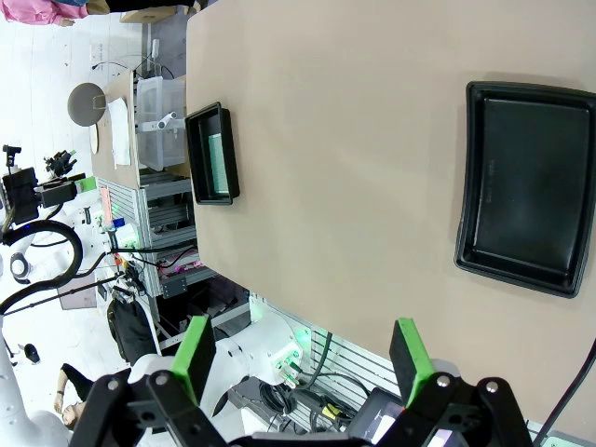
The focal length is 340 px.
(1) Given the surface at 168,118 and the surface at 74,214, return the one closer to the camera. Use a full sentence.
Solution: Between the surface at 168,118 and the surface at 74,214, the one that comes first in depth is the surface at 168,118.
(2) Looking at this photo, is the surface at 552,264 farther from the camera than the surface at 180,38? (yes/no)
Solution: no
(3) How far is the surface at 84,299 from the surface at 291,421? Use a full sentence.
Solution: A string stretched from the surface at 84,299 to the surface at 291,421 would measure 2.35 meters.
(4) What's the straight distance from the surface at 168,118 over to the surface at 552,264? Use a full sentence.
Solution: Measured in 3D, the distance from the surface at 168,118 to the surface at 552,264 is 1.66 meters.
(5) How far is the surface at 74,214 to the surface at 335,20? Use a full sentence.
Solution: The 3D distance between the surface at 74,214 and the surface at 335,20 comes to 2.42 meters.
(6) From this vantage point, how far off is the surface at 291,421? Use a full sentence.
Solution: The camera is separated from the surface at 291,421 by 0.94 meters.
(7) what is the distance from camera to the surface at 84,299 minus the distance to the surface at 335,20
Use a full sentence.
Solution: Seen from the camera, the surface at 84,299 lies further off than the surface at 335,20 by about 2.04 meters.
